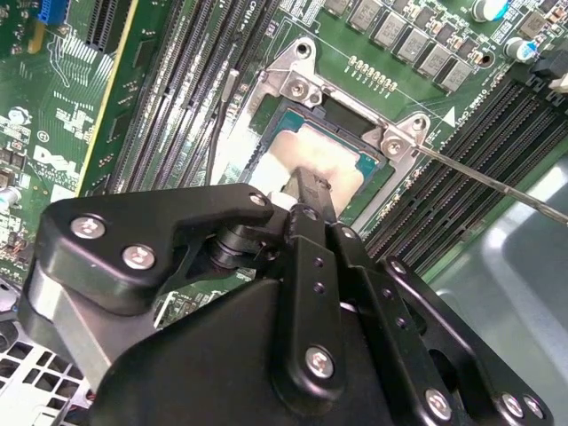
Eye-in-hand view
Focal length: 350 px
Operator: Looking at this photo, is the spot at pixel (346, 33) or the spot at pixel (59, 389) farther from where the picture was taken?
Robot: the spot at pixel (59, 389)
